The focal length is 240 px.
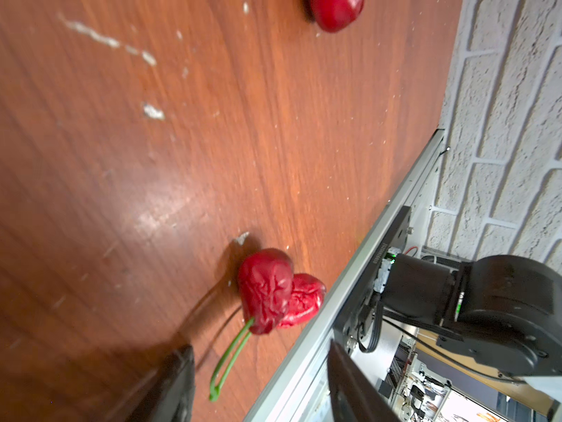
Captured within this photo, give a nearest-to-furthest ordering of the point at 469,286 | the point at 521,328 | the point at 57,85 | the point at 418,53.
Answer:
the point at 57,85, the point at 521,328, the point at 469,286, the point at 418,53

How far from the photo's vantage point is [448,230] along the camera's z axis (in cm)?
57.1

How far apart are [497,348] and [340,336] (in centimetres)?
11.7

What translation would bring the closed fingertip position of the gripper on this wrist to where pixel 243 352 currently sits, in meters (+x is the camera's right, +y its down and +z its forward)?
(-0.012, 0.015, 0.028)

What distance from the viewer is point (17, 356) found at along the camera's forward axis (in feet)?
0.162

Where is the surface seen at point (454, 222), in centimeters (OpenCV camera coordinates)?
(38.1, 2.5, 55.5)

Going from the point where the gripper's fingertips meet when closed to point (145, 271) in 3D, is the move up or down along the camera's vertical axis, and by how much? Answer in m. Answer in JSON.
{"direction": "up", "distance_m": 0.036}

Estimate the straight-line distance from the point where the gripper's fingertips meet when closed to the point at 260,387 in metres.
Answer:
0.069

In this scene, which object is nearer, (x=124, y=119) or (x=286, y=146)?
(x=124, y=119)

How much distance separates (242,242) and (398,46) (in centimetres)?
20.0

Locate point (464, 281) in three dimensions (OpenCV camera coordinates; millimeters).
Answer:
(170, 63, 234)

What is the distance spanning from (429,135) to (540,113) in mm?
171

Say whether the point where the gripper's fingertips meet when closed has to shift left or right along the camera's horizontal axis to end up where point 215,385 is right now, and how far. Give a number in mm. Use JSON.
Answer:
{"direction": "left", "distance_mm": 23}

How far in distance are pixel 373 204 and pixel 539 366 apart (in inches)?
6.62

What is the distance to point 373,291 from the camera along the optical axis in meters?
0.267

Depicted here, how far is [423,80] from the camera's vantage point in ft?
0.924

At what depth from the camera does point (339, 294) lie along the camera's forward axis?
0.214 m

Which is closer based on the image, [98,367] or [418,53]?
[98,367]

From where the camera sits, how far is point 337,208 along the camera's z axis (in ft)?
0.575

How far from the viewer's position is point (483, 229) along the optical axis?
1.737ft

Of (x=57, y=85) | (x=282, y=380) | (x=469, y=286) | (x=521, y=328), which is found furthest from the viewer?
(x=469, y=286)

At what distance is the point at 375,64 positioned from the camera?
0.573ft

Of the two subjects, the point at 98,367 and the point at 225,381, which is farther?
the point at 225,381

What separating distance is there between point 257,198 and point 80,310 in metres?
0.070

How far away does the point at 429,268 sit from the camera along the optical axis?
25.5 centimetres

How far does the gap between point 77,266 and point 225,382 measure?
0.299 feet

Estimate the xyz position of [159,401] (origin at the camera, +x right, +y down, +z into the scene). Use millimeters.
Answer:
(-34, 50, 62)
